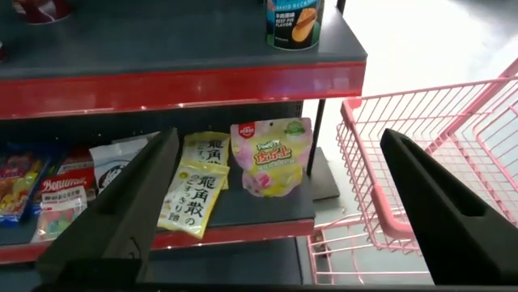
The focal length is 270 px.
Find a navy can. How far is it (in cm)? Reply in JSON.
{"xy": [294, 15], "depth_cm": 27.8}
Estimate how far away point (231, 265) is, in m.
1.004
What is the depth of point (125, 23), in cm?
36.5
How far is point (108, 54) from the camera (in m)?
0.303
